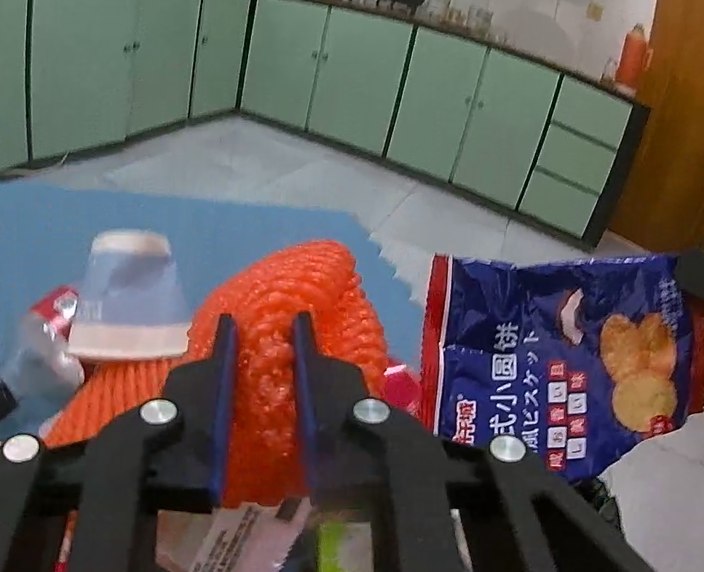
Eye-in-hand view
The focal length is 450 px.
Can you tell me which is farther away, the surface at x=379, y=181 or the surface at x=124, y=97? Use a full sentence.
Looking at the surface at x=379, y=181 and the surface at x=124, y=97, the one further back is the surface at x=379, y=181.
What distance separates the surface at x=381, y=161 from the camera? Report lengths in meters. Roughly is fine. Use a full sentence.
The surface at x=381, y=161 sits 2.2 m from the camera.
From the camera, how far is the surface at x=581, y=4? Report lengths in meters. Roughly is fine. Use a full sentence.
The range from the camera to the surface at x=581, y=4 is 1.9 m.
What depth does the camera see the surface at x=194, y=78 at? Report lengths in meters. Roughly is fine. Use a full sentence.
Looking through the camera, the surface at x=194, y=78 is about 1.9 m away.
